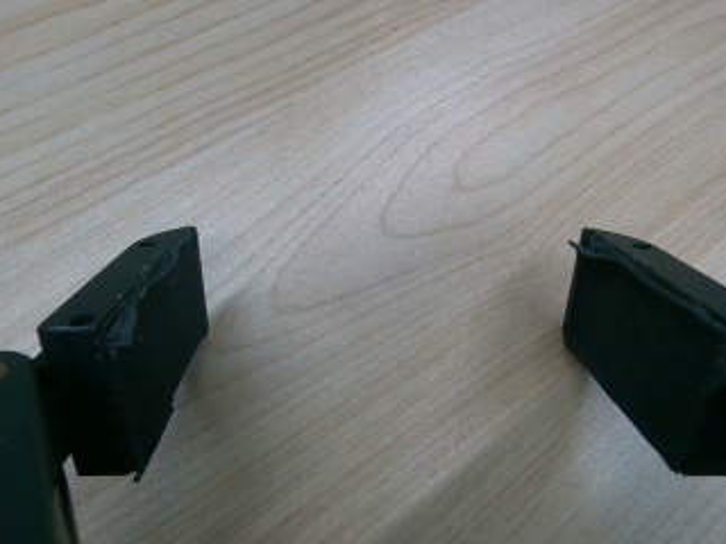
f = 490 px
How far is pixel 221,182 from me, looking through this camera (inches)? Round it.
5
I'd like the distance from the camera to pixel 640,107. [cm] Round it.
13
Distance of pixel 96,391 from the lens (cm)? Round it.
6
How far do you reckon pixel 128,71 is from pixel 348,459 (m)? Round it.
0.12
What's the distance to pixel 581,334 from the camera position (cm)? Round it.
9
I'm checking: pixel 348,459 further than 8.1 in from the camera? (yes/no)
No
